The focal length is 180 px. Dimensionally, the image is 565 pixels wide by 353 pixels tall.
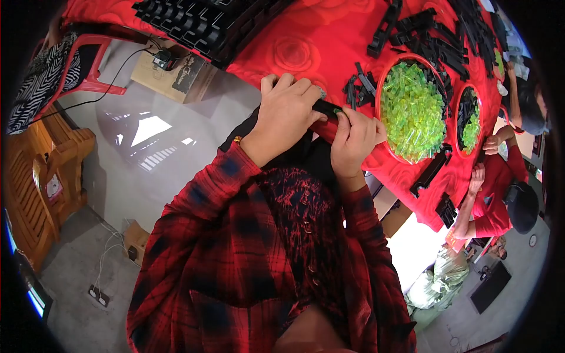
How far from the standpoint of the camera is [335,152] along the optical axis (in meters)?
0.305

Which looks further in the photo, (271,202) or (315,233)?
(271,202)

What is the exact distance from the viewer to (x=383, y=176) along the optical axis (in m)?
0.398

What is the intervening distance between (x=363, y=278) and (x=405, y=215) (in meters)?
1.055

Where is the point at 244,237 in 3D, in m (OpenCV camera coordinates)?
(-0.041, 0.071, 0.195)

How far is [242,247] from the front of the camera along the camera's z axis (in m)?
0.182

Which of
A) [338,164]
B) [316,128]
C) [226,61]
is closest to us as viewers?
[226,61]

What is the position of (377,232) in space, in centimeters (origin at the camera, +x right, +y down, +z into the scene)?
(20.4, 11.9, 32.6)

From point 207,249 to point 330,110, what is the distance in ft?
0.977

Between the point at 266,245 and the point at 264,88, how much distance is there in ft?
0.729

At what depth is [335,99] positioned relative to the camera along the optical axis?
1.015ft

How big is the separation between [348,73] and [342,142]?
0.469 ft

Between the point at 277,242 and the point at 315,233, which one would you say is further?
the point at 315,233

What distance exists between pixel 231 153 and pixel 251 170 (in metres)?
0.040

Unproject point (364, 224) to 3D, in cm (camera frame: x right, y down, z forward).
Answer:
(17.0, 9.9, 32.8)

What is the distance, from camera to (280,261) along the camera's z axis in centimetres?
18.3

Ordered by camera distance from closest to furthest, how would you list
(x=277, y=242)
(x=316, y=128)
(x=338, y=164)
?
(x=277, y=242)
(x=338, y=164)
(x=316, y=128)

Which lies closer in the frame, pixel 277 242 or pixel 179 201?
pixel 277 242

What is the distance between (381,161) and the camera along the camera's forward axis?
37.0 cm

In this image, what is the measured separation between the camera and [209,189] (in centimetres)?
26.3

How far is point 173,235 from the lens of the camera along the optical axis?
0.206 metres

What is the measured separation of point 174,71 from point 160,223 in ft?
1.929

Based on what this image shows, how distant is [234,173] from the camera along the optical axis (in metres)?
0.263
